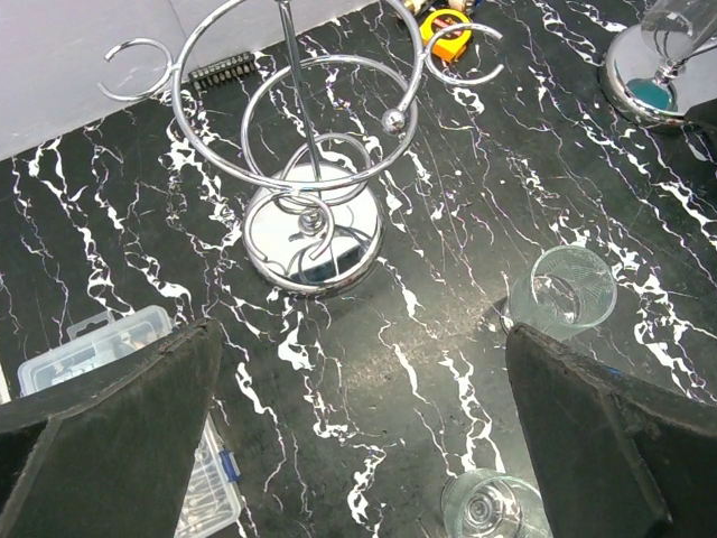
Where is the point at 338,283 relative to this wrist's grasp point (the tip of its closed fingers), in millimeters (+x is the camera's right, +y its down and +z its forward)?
(-20, -5, 331)

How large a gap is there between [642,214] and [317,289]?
0.355 metres

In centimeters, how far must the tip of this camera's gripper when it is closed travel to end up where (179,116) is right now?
19.0

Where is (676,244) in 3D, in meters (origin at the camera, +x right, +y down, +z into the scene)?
(0.335, -0.025, 0.499)

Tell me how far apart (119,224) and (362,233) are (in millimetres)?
260

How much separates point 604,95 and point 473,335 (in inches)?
13.07

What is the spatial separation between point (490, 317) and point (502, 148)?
19.5 centimetres

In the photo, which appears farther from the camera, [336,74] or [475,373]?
[336,74]

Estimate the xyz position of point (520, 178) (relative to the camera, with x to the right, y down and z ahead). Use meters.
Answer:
(0.178, -0.099, 0.527)

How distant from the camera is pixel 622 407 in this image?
0.272 ft

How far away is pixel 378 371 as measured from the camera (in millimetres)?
465

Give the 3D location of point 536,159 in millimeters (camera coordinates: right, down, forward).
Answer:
(198, -121, 534)

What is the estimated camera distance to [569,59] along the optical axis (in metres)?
0.577

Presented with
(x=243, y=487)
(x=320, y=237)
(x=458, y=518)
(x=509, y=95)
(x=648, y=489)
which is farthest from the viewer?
(x=509, y=95)

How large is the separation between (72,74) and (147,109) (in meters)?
0.081

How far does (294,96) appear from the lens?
0.566 meters

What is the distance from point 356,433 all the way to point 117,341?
23.2 cm

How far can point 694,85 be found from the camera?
0.543 metres

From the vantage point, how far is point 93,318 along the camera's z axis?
0.457 meters

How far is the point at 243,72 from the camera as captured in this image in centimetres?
57.5

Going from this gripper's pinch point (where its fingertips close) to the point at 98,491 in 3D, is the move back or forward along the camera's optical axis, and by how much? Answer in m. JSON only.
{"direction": "back", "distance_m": 0.065}

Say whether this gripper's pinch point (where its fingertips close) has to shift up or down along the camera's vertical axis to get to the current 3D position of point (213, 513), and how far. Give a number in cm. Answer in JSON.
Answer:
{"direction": "down", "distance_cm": 18.1}

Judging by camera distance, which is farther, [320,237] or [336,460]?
[320,237]

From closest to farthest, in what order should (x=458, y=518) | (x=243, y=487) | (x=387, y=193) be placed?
(x=458, y=518) < (x=243, y=487) < (x=387, y=193)

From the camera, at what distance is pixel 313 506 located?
0.429m

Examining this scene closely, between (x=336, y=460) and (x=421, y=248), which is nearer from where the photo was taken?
(x=336, y=460)

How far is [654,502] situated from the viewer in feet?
0.239
